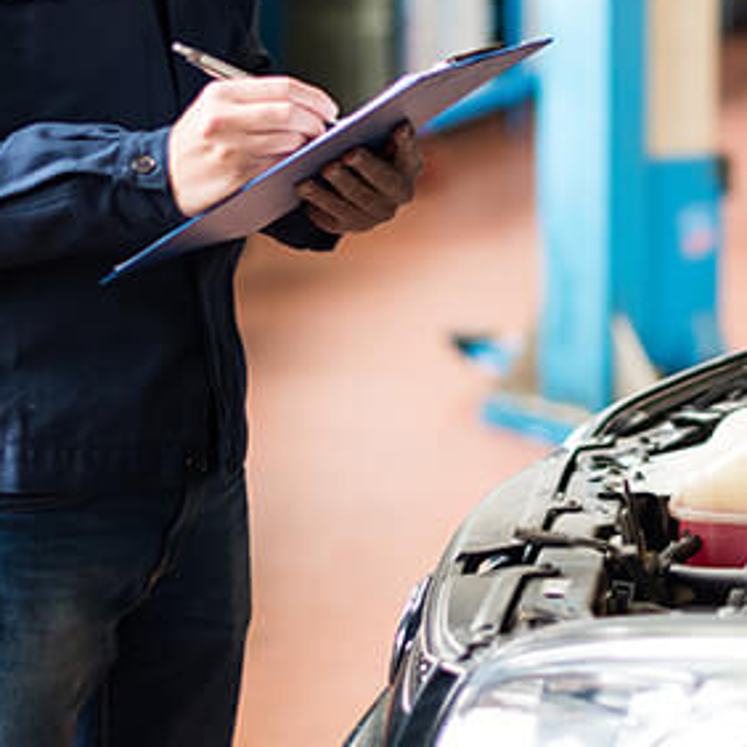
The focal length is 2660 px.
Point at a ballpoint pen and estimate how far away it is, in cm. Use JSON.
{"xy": [215, 67], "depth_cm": 166.3}
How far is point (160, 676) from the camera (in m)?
1.801
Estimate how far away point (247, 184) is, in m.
1.595
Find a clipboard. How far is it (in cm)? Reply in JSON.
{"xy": [329, 149], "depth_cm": 162.4}
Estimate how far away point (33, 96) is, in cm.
163.5
